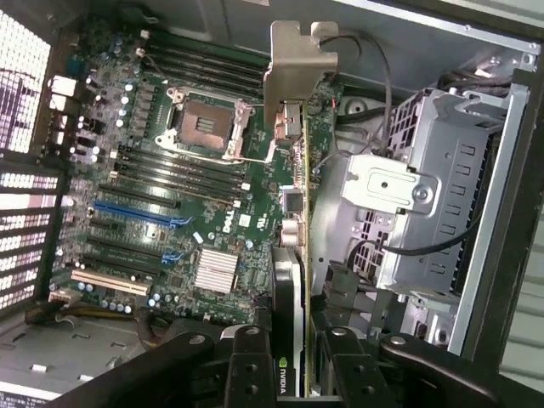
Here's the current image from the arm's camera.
Would you say the motherboard at (195, 170) is behind the gpu at (288, 277), depth-wise, from the camera's view?
Answer: yes
camera to the grey drive cage at (425, 186) distance pls
Reply in plain English.
Answer: Approximately 12.2in.
between the point at (55, 390) and the point at (420, 175) which is further from camera
Reply in plain English.
Answer: The more distant is the point at (420, 175).
Guess how far the point at (181, 229) is from the lens. Reply in plain English.
Answer: Close to 15.1in.
The point at (186, 257) and the point at (350, 325): which one is nearer to the camera? Reply in plain English.
Answer: Going with the point at (350, 325).
How far into the scene is the point at (55, 94), counting from the camera? Reply in plain English.
Answer: I'd estimate 13.7in.
Depth of the point at (232, 252) from the viewer? Reply in plain English.
Answer: About 15.2in from the camera.
